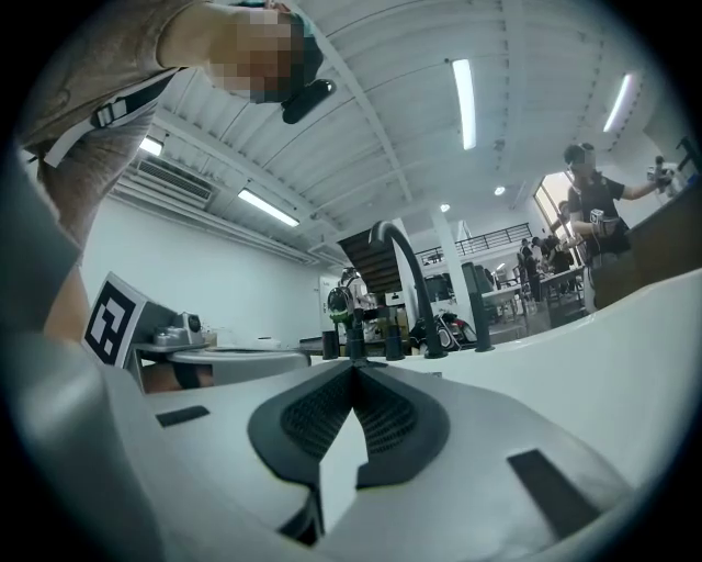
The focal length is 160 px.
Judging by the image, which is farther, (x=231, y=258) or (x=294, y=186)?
(x=231, y=258)

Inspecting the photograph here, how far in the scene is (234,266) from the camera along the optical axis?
2988 mm

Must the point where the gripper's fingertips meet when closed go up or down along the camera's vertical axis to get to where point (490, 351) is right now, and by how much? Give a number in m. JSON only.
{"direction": "down", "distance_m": 0.086}

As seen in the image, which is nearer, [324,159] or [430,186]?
[324,159]

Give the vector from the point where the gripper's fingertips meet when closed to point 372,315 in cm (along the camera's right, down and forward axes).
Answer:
(30.6, 49.6, 227.4)

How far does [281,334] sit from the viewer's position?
362.5 cm

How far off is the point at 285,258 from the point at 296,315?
60.40 inches

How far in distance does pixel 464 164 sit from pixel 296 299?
4.673 m

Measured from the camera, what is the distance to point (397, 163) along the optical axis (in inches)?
79.76

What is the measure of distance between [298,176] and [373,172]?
3.839ft

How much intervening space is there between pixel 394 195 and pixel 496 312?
9.024 feet

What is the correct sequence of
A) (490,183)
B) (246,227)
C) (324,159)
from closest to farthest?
(324,159) < (490,183) < (246,227)

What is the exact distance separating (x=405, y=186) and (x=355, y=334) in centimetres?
275.5

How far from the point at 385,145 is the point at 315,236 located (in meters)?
2.677

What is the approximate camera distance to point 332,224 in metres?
3.405

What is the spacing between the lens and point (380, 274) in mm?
4508

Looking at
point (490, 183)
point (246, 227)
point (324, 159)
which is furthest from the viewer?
point (246, 227)

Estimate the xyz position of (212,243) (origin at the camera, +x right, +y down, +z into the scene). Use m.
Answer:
(-2.738, -0.686, 2.648)

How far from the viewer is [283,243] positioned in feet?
13.425

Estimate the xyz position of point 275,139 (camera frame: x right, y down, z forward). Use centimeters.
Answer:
(-96.1, -174.7, 162.3)

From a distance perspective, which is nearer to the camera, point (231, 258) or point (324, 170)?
point (324, 170)

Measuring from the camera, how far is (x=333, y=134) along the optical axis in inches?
66.74

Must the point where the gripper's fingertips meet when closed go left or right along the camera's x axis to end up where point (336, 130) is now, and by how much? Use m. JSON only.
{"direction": "left", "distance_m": 0.188}

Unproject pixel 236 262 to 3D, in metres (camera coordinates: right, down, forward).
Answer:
(-2.406, -0.317, 3.036)

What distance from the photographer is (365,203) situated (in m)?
3.072

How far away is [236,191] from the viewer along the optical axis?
2253 mm

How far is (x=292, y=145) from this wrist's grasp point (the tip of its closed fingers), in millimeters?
2542
